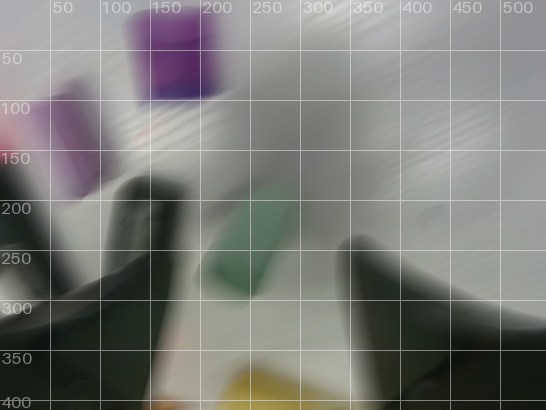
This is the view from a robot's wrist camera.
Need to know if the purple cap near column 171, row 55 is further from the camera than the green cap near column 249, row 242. no
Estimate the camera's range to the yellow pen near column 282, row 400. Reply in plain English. That's 18.5 centimeters.
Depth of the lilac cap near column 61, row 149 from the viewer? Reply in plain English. It's about 14.1 centimeters away.
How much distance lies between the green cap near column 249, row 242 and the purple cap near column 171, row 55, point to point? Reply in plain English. Somewhere around 7.6 centimeters.
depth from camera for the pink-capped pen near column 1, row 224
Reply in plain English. Close to 15.9 centimeters.
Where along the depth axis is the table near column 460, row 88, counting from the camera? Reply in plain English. I'd estimate 13.9 centimeters.
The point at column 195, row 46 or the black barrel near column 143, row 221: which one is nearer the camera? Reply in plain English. Looks like the point at column 195, row 46.
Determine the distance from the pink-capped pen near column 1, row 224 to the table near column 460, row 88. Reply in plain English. Approximately 19.7 centimeters.
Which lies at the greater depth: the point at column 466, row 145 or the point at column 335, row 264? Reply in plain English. I think the point at column 335, row 264.
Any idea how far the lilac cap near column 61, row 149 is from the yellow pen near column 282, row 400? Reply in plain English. Roughly 15.4 centimeters in a straight line.
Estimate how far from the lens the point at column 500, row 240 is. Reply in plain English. Roughly 16.0 centimeters.
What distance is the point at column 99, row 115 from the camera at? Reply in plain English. That's 15.2 centimeters.
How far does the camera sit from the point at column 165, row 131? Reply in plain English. 15.3 centimeters, roughly.
